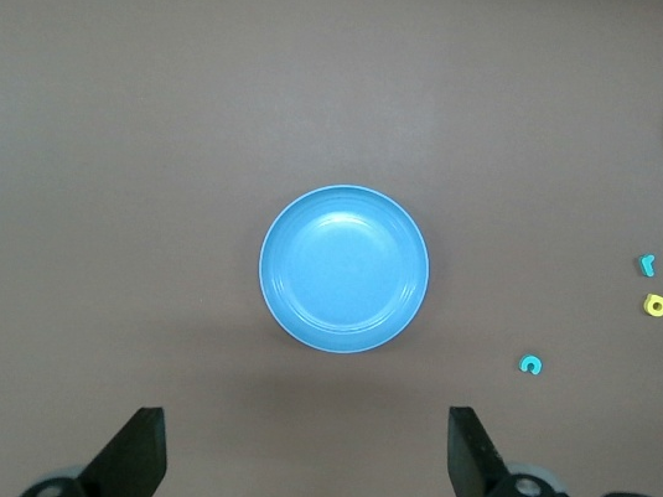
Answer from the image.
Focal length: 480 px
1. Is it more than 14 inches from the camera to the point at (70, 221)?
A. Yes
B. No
A
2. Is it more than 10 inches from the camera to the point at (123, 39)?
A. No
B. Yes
B
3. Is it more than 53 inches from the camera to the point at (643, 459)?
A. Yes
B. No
B
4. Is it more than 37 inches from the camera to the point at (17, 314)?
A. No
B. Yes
A
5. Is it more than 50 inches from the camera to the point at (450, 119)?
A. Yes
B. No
B
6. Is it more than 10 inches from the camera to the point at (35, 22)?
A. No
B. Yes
B
